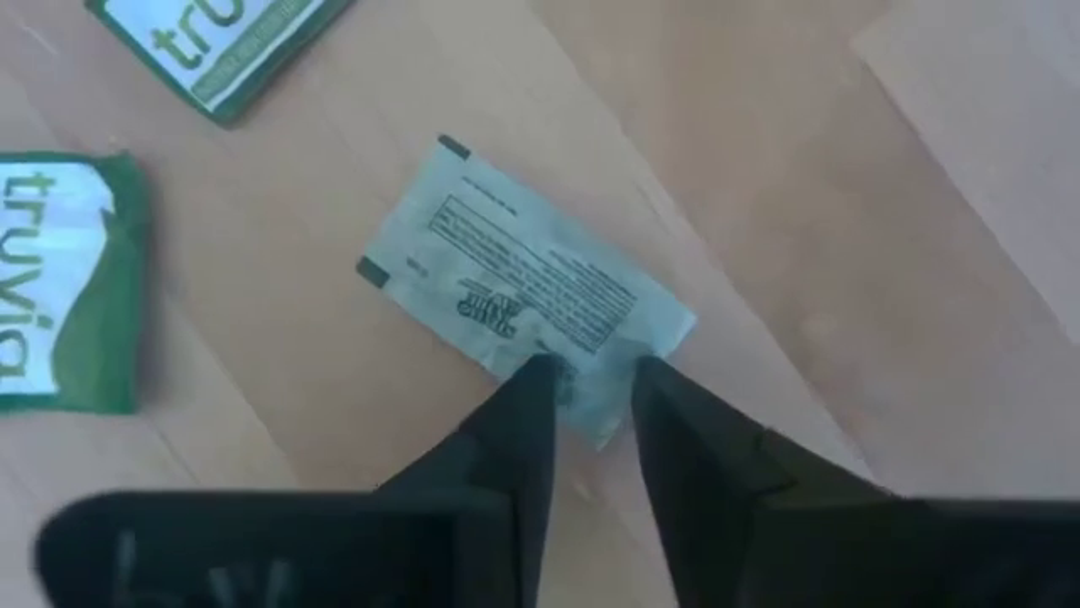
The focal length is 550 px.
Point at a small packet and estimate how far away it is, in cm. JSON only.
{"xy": [215, 44], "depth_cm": 9.7}
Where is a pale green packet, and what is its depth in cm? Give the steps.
Location: (73, 211)
Opposite edges: (74, 156), (74, 409)
Size in pixels = 409 - 156 = 253 px
Physical size: about 4.6 cm
Depth = focal length * physical size / size in pixels = 550 * 4.6 / 253 = 10.0 cm
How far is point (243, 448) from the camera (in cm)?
9.9
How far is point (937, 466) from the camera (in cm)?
9.5
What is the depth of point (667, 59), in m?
0.10
